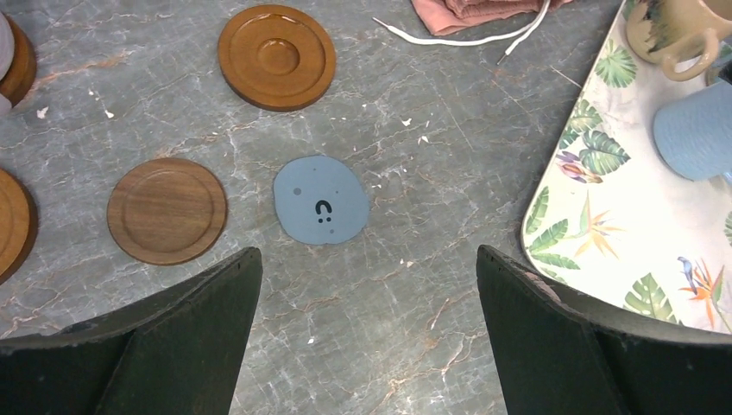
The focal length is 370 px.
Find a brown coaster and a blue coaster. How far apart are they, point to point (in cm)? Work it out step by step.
Brown coaster: at (275, 45), depth ≈ 35.7 cm
Blue coaster: at (321, 201), depth ≈ 33.9 cm
Gap in the image plane ≈ 15.7 cm
Depth gap = 35.7 - 33.9 = 1.8 cm
Straight-line distance = √(gap in the image plane² + depth gap²) = √(15.7² + 1.8²) = 15.8 cm
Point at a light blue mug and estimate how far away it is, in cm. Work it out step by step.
Pixel: (692, 121)
Edges: (692, 94), (692, 179)
Size in pixels = 179 - 94 = 85 px
Real size ≈ 9.8 cm
Depth = focal length · real size / size in pixels = 370 · 9.8 / 85 = 42.7 cm
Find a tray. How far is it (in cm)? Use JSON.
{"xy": [626, 229], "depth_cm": 41.2}
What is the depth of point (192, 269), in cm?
30.3
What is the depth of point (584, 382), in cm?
7.4
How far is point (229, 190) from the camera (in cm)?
32.4
